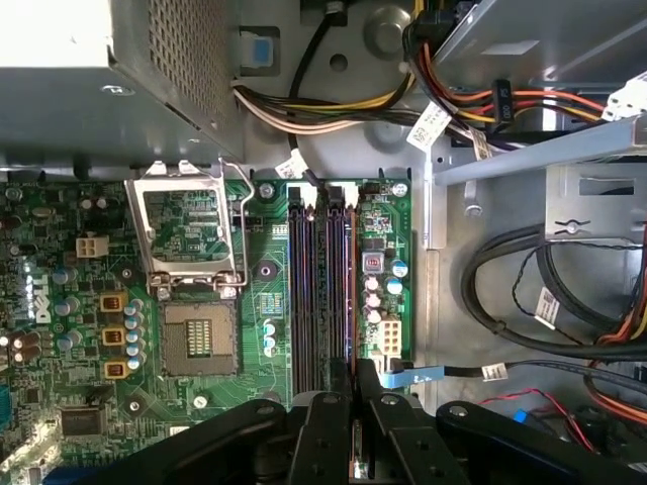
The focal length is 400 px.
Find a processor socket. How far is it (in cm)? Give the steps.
Position in the image: (196, 328)
Opposite edges: (198, 303), (199, 375)
Size in pixels = √((199 − 198)² + (375 − 303)²) = 72 px
Physical size ≈ 4.0 cm
Depth = focal length × physical size / size in pixels = 400 × 4.0 / 72 = 22.2 cm
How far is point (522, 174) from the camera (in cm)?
23.2
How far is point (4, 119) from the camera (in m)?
0.108
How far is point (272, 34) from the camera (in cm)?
21.5
